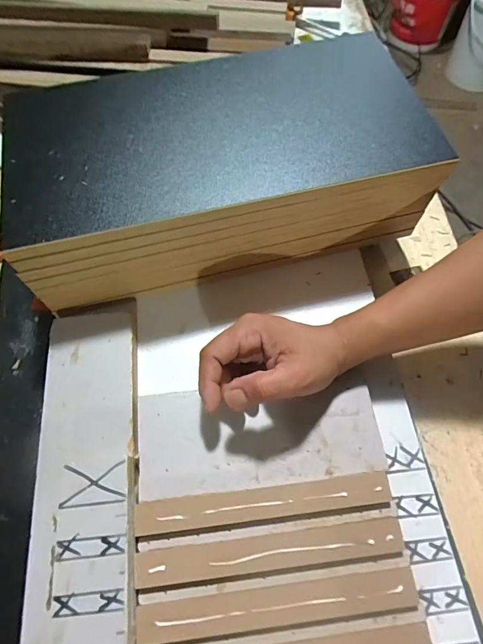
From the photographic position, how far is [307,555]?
264 millimetres

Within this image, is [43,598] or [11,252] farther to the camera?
[11,252]

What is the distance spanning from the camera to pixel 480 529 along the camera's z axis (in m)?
0.309

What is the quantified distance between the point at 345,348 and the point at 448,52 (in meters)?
2.394

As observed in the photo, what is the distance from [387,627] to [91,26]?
2.133ft

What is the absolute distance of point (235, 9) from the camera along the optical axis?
540 millimetres

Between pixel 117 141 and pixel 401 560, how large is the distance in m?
0.386

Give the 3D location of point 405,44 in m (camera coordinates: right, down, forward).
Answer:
(0.776, -1.313, 1.864)

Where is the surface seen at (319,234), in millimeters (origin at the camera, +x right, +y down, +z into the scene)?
(72, -81, 364)

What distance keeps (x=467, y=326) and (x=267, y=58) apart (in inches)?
11.76

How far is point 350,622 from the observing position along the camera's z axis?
0.253m

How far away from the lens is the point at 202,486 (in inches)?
11.44

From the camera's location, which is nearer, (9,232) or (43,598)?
(43,598)

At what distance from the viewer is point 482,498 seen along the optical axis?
31.9 cm

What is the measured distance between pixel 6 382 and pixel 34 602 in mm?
188

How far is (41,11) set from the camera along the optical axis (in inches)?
18.34

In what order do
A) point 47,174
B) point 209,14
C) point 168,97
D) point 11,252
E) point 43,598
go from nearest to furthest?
point 43,598, point 11,252, point 47,174, point 168,97, point 209,14

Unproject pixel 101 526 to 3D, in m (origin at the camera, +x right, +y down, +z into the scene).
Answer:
(-0.094, 0.138, 0.263)

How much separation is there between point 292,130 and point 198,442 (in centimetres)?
27.0

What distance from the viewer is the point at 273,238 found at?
35.2 cm

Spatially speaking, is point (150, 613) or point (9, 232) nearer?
point (150, 613)

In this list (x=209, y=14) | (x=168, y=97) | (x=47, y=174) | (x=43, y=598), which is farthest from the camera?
(x=209, y=14)

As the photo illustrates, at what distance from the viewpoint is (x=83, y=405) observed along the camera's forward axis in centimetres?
31.7
